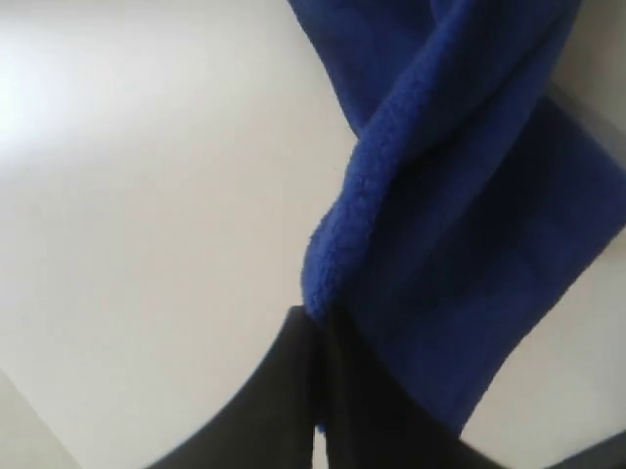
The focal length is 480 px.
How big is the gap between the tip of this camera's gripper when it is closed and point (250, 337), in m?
0.26

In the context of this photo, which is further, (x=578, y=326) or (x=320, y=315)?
(x=578, y=326)

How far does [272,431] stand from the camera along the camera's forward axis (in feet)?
0.22

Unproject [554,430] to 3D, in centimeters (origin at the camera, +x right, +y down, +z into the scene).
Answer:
(13.3, 11.9, 26.7)

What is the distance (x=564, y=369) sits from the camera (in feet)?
0.82

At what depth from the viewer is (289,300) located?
336 mm

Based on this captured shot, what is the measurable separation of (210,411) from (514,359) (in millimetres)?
273

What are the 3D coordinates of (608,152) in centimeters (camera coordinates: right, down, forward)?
(12.8, -2.6, 20.9)

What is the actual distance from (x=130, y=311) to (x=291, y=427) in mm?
411

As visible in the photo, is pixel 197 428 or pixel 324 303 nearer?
pixel 324 303

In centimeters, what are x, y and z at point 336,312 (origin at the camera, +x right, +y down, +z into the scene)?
(0.6, 2.3, 11.0)

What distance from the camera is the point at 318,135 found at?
28.1cm

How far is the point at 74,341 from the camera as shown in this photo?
0.51 meters

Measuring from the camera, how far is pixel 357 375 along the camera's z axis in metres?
0.08

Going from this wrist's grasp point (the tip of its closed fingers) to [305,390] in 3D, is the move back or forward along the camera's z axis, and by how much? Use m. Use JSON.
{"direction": "back", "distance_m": 0.039}

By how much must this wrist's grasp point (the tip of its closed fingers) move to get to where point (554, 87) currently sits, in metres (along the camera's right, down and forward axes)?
(0.104, -0.087, 0.093)

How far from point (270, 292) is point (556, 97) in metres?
0.22

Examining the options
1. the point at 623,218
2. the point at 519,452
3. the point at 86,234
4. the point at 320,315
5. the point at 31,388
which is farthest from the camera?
the point at 31,388

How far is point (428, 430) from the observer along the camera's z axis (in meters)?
0.07

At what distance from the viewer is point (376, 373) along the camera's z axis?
8.4 cm

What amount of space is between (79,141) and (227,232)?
0.16 metres

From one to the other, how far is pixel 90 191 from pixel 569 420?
38.6 centimetres

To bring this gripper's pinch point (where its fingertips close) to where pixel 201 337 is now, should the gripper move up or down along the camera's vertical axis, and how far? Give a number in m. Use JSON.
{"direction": "down", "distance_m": 0.071}

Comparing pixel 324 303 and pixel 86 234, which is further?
pixel 86 234

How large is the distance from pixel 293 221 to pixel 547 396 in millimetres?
174

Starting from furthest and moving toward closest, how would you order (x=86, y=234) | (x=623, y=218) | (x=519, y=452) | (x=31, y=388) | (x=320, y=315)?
1. (x=31, y=388)
2. (x=86, y=234)
3. (x=519, y=452)
4. (x=623, y=218)
5. (x=320, y=315)

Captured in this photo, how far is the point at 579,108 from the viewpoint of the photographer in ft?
0.69
